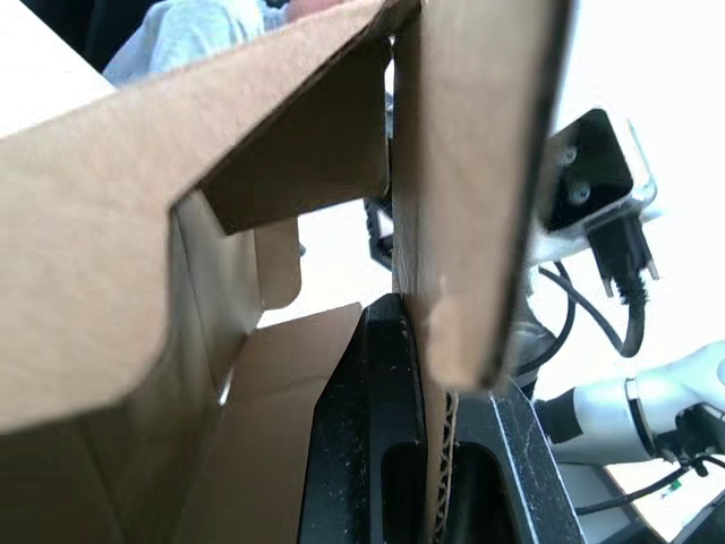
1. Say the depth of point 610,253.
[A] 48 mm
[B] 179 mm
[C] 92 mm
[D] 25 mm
[B]
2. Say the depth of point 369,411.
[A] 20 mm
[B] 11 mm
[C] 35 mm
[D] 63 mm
[D]
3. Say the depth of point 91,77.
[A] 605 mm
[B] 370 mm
[A]
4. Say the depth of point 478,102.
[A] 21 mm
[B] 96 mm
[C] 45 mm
[C]
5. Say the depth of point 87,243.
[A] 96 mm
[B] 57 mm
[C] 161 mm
[B]
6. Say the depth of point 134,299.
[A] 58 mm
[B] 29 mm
[A]
